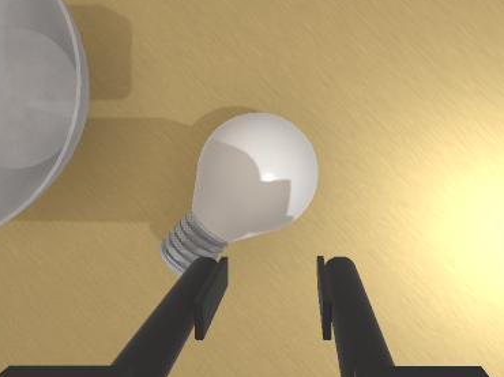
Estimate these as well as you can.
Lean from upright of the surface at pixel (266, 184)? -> 72°.
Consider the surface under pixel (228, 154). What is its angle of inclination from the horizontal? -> 26°.
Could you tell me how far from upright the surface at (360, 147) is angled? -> 90°.
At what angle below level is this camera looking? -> 79°.
